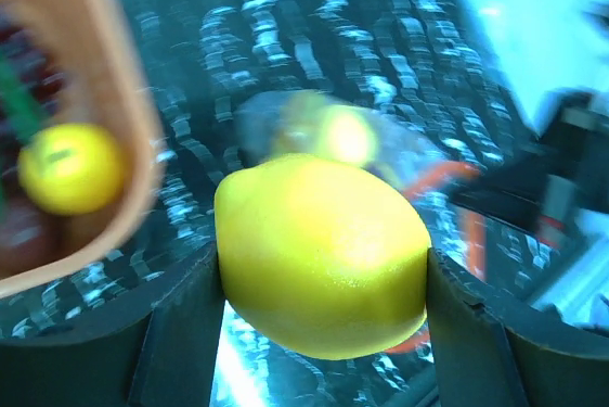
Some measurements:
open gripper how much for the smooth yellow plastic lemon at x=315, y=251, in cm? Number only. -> 6.3
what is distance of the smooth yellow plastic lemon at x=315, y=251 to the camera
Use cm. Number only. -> 11.5
